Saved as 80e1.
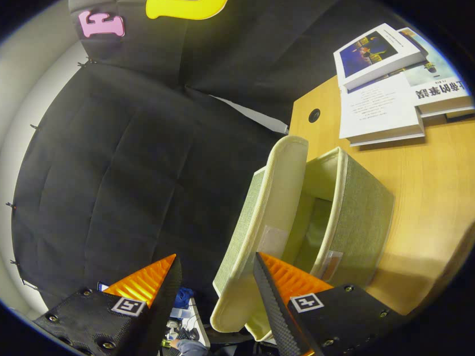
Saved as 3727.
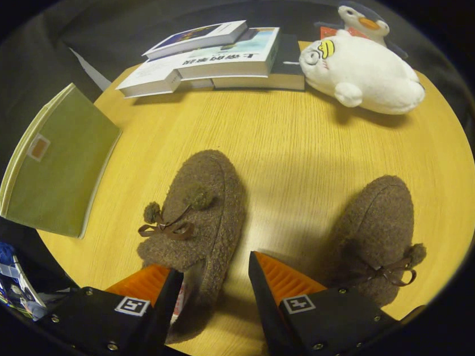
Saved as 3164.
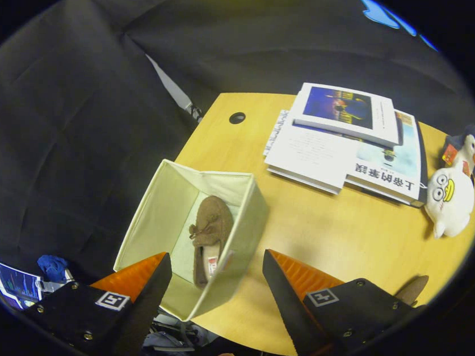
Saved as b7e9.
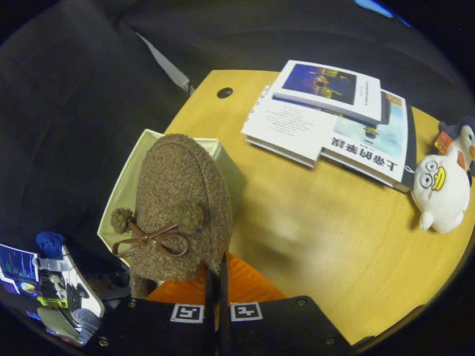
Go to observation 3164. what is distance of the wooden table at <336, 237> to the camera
~31.6cm
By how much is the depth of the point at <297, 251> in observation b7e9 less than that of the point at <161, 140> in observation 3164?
56.1cm
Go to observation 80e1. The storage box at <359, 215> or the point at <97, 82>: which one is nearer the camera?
the storage box at <359, 215>
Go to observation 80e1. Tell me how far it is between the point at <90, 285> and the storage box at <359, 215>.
~125.9cm
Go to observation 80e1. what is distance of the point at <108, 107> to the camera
~80.3cm
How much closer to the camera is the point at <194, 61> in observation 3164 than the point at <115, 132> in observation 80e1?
21.7cm
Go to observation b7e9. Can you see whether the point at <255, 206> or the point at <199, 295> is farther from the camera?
the point at <255, 206>
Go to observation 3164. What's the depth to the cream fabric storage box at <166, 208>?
~36.3cm
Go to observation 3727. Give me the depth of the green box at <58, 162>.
~18.7cm
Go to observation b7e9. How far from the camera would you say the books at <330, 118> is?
~32.0cm
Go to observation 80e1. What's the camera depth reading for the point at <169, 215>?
~85.5cm
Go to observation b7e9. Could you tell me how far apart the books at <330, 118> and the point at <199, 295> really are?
~37.9cm
